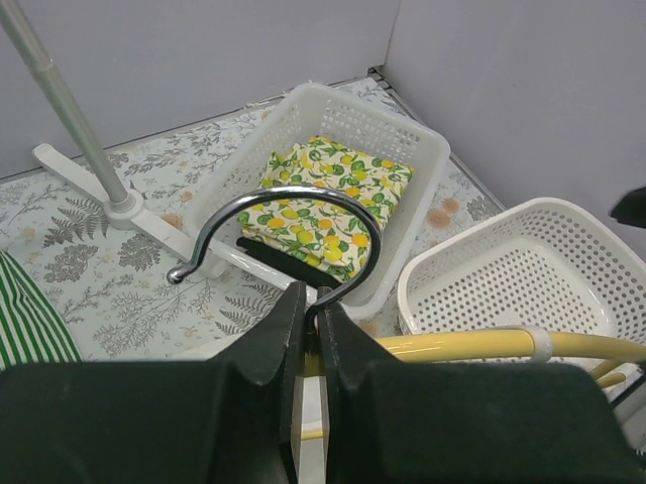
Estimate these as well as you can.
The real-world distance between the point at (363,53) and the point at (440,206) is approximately 15.2 in.
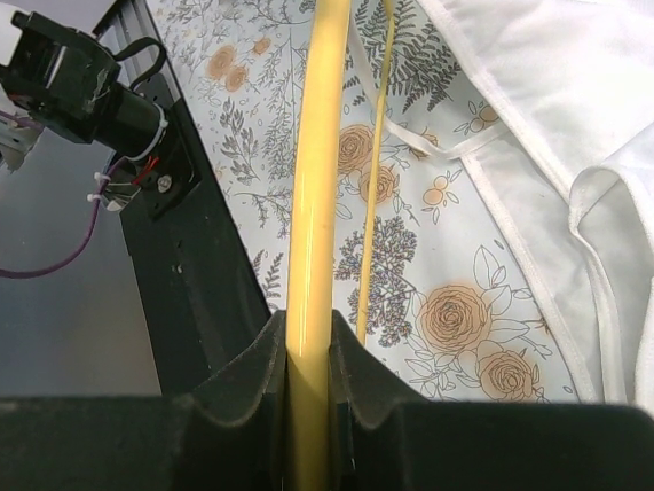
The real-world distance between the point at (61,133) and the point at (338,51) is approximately 14.6 in.
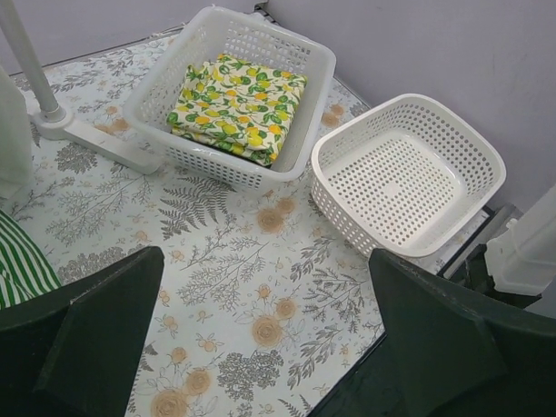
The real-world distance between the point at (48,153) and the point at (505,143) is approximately 30.9 in.
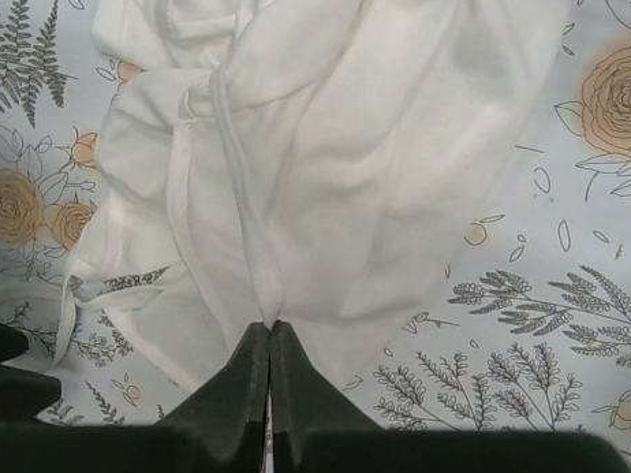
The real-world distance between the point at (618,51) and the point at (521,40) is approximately 1.5 in.
